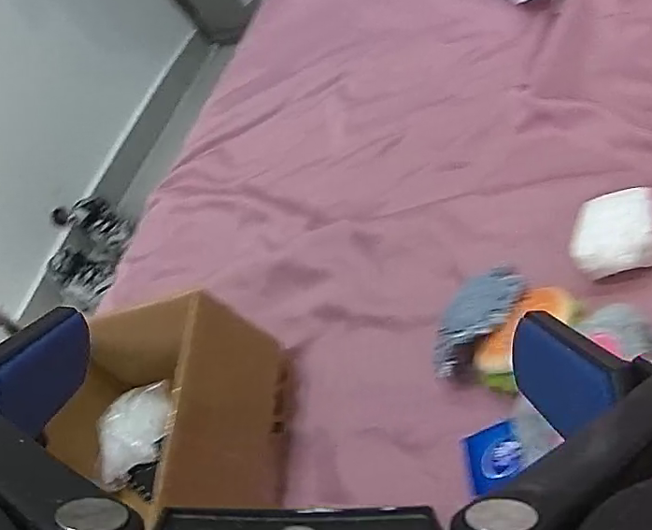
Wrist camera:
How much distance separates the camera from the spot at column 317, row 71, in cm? Its depth is about 61.1 cm.
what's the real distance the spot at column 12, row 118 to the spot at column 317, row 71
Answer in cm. My estimate is 108.2 cm.
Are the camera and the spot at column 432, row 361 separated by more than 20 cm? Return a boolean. true
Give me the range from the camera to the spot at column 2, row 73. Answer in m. Depth: 1.393 m.
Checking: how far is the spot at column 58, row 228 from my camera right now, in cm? The spot at column 58, row 228 sits about 154.9 cm away.
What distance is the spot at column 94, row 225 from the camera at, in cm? About 142.9 cm.
